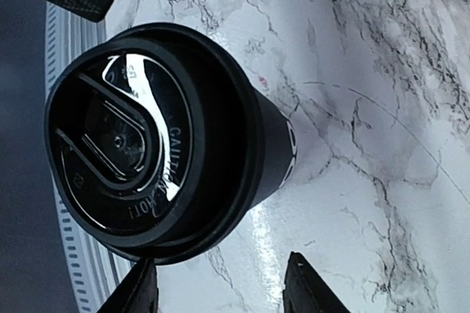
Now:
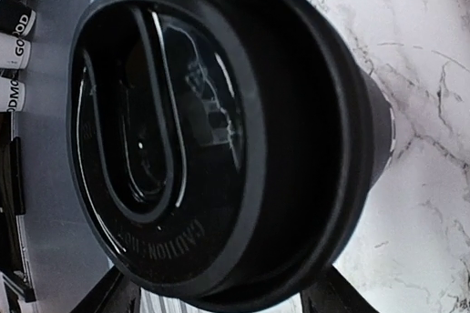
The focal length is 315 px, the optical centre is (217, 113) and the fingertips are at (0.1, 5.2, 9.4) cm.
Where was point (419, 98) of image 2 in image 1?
[336, 127]
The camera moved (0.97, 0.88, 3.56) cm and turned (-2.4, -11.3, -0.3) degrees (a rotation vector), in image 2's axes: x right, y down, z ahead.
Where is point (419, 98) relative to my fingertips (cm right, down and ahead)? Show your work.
Match in image 1: (336, 127)
Lens distortion: too large to triangulate
Depth by eye ≈ 13.3 cm
Right of the camera ≈ 9.9 cm
Down from the camera ≈ -0.7 cm
From the fingertips = (right, down, depth) - fingertips = (9.9, -0.7, 13.3) - (0.1, 5.2, 9.4) = (9.8, -5.9, 3.9) cm
If I closed now, would that point be between the fingertips? no
